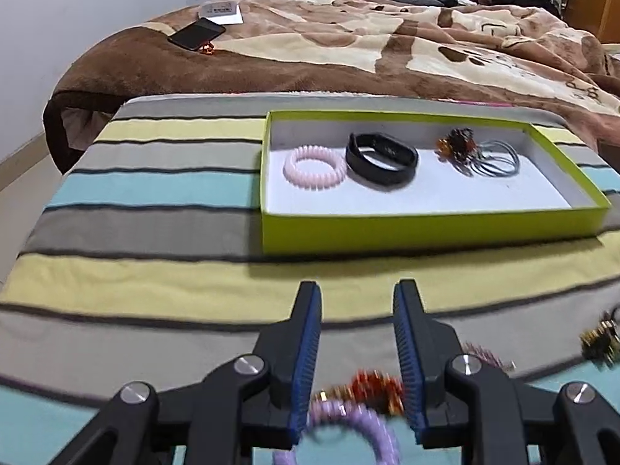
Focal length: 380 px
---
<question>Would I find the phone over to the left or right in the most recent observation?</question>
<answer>left</answer>
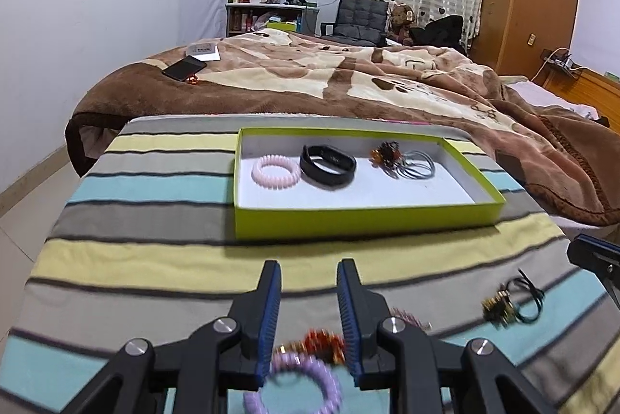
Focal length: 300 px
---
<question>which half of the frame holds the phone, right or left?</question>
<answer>left</answer>
